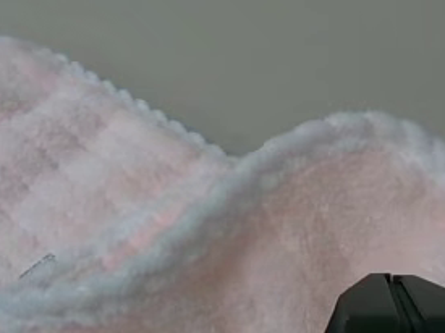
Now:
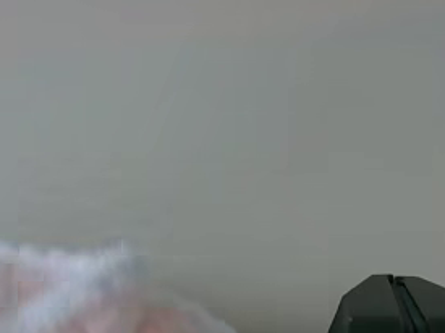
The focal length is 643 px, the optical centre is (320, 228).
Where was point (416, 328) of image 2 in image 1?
on the gripper
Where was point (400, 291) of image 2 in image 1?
on the gripper
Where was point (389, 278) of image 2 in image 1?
on the gripper
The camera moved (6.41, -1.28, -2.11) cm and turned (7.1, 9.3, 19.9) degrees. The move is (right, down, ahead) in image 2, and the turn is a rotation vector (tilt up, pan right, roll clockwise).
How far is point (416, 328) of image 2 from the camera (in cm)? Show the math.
Match in image 1: it moves with the camera, so can't triangulate
Depth ≈ 7.2 cm
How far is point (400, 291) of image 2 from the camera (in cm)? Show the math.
Match in image 1: it moves with the camera, so can't triangulate
Depth ≈ 8.6 cm
